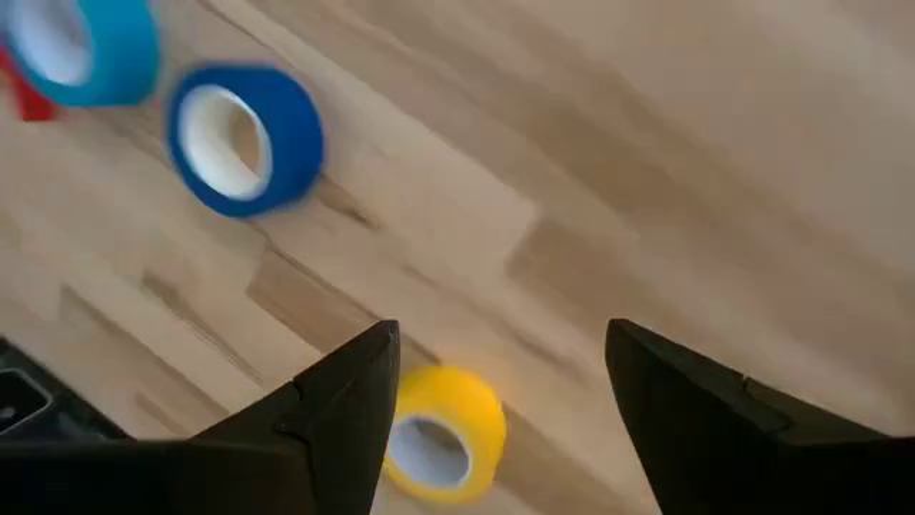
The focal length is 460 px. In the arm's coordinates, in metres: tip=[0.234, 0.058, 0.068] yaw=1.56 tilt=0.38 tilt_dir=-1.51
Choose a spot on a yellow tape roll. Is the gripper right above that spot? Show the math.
Yellow tape roll: at (446, 442)
Going straight down, the gripper lands at: (571, 234)
Offset right in the picture ≈ -0.042 m
Offset up in the picture ≈ -0.096 m
Picture right, in the arm's axes = (cos(yaw), sin(yaw)) = (cos(1.56), sin(1.56)) = (0.011, 1.000)
Picture up, in the arm's axes = (-sin(yaw), cos(yaw)) = (-1.000, 0.011)
Move = offset right × picture right + offset up × picture up = -0.042 × (0.011, 1.000) + (-0.096) × (-1.000, 0.011) = (0.096, -0.043) m
Goal = tip + move = (0.234, 0.058) + (0.096, -0.043) = (0.330, 0.015) m
Distance to move = √(0.096² + (-0.043)²) = 0.105 m
Lined up (within 0.02 m)? 0.105 ≥ 0.02, so no
